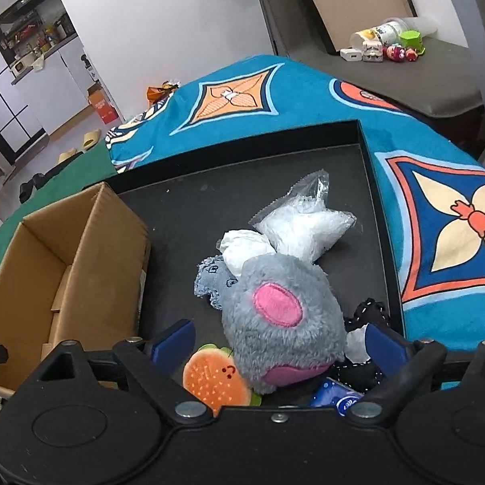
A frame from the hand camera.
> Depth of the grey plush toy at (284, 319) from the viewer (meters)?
0.144
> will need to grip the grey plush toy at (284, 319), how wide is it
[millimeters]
59
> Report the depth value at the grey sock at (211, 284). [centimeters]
24.5
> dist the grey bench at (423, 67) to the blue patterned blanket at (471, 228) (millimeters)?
464
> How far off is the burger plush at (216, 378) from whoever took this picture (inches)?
7.4
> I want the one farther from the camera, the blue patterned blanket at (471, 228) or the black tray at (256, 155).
black tray
